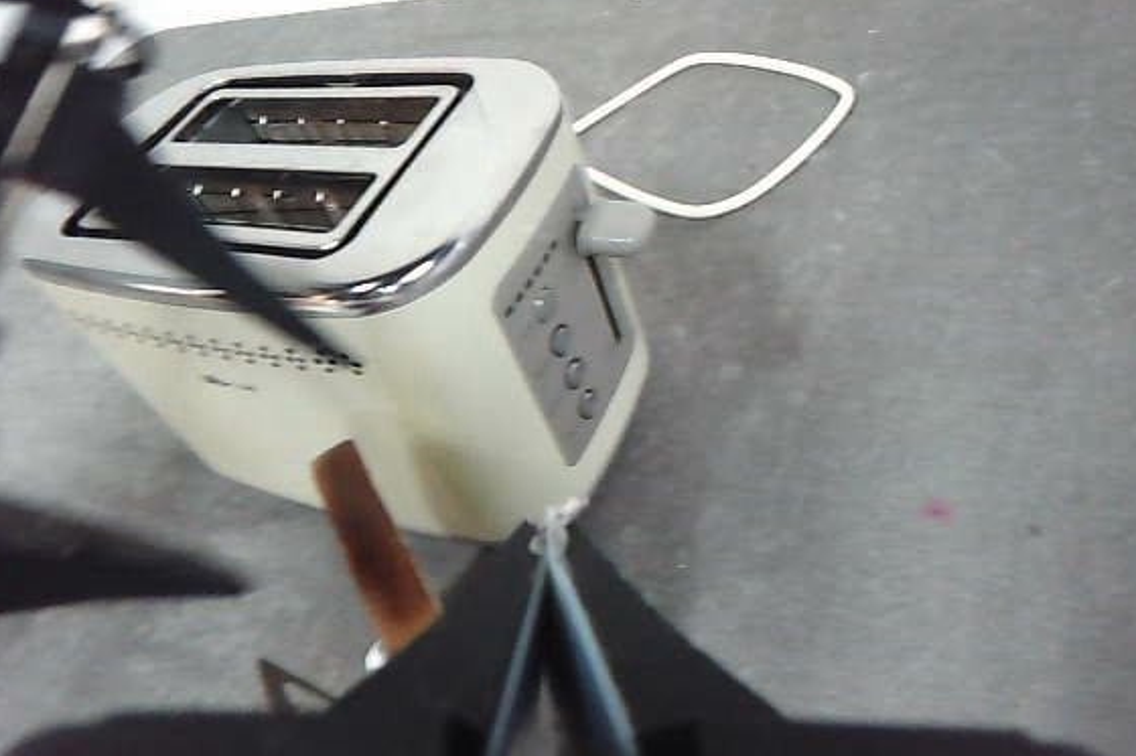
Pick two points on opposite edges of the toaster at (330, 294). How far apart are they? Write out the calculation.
Physical size ~ 26.4 cm
Edge pixels: (40, 287), (632, 303)
Size in the image = sqrt((632 - 40)**2 + (303 - 287)**2) = 592 px
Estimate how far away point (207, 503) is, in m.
0.521
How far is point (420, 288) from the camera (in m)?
0.312
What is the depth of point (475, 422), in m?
0.358
